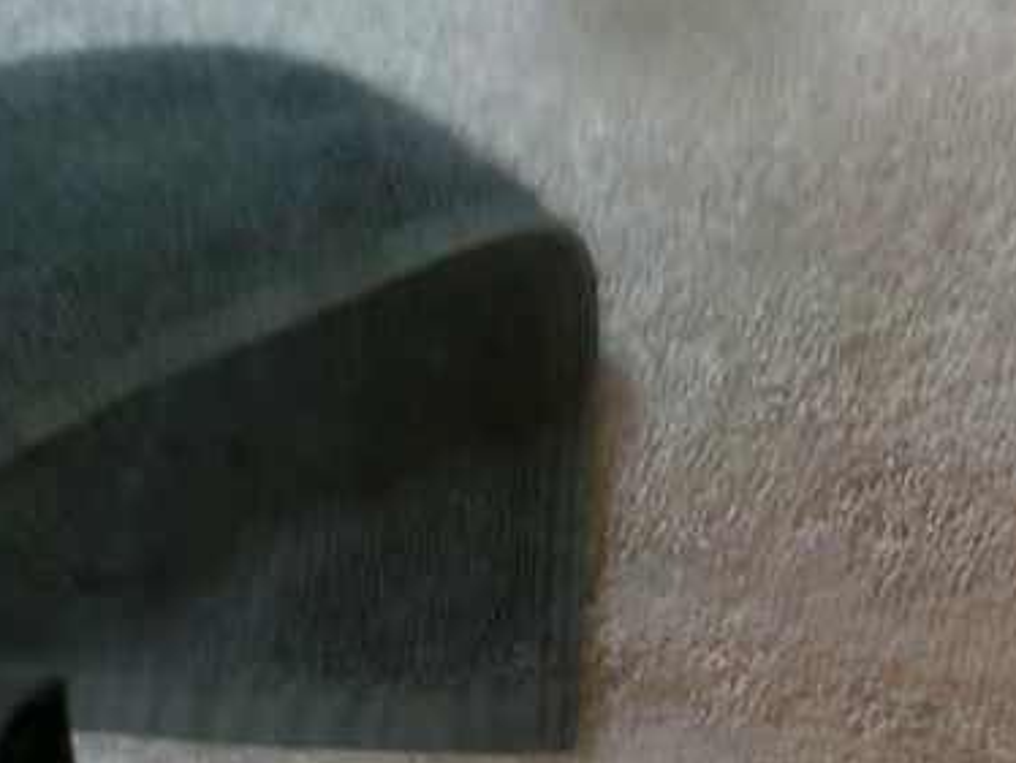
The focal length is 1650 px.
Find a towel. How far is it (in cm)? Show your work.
Position in the image: (150, 376)
Opposite edges: (91, 54), (115, 727)
Apparent span = √((115 - 91)² + (727 - 54)²) = 673 px
Real span ≈ 13.5 cm
Depth = focal length · real span / apparent span = 1650 · 13.5 / 673 = 33.1 cm
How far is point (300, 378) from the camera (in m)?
0.33
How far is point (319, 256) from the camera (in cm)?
33.0
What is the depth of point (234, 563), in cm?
32.4
